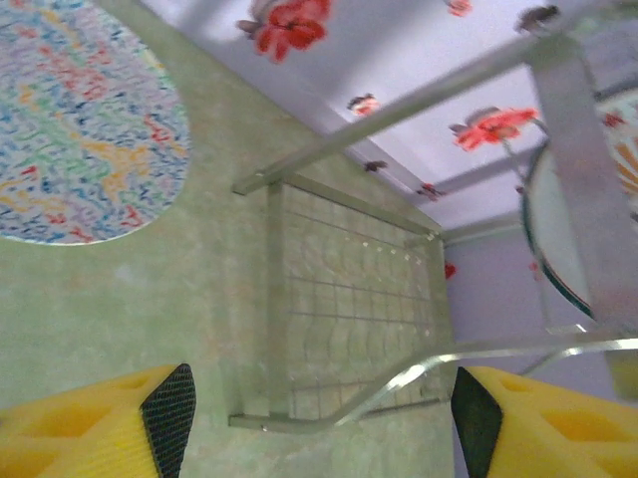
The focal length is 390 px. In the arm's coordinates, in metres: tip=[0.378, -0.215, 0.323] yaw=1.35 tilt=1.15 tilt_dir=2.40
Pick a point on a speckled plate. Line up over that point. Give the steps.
Speckled plate: at (94, 123)
Spot straight below the gripper: (20, 386)
Gap right in the picture ≈ -0.007 m (measured in the arm's xy plane; from this camera angle, the point appears right of the landing spot)
Gap up in the picture ≈ 0.229 m
Picture right, in the arm's axes = (cos(yaw), sin(yaw)) = (cos(1.35), sin(1.35)) = (0.219, 0.976)
Picture up, in the arm's axes = (-sin(yaw), cos(yaw)) = (-0.976, 0.219)
Move = gap right · picture right + gap up · picture up = -0.007 · (0.219, 0.976) + 0.229 · (-0.976, 0.219) = (-0.225, 0.043) m
Target = tip + move = (0.378, -0.215) + (-0.225, 0.043) = (0.153, -0.172) m
Length of the move = √((-0.225)² + 0.043²) = 0.229 m
Lined up before the move (within 0.02 m)? 0.229 ≥ 0.02, so no
